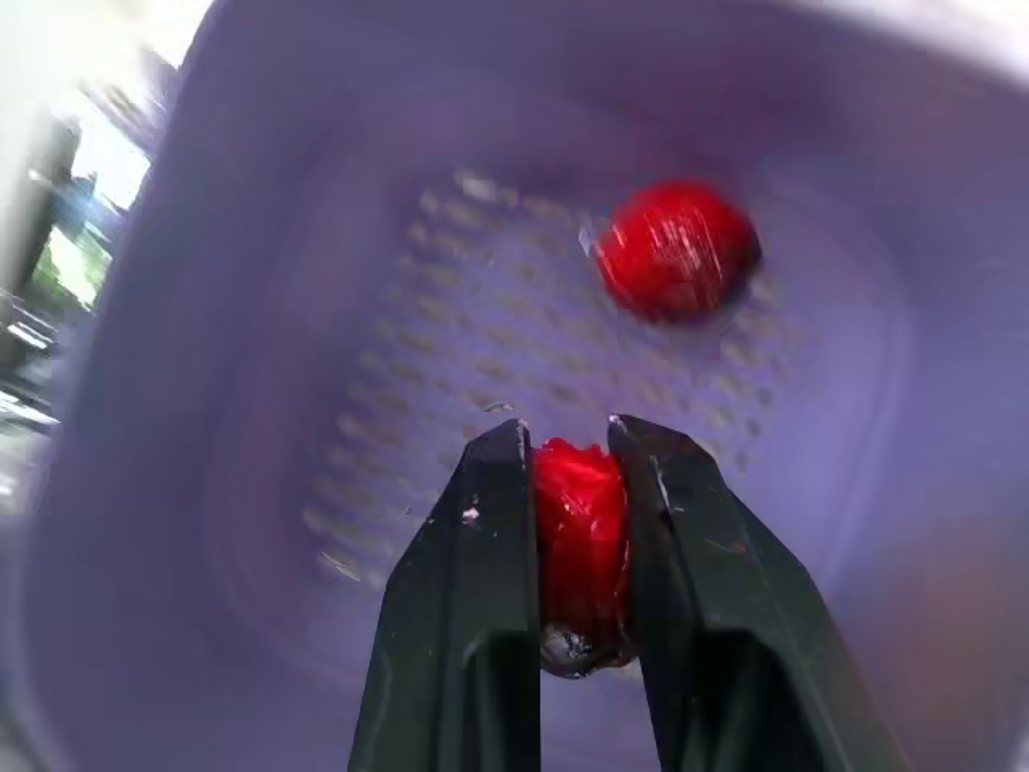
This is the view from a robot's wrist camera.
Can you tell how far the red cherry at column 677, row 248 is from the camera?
14.6 centimeters
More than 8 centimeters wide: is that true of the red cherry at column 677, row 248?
no
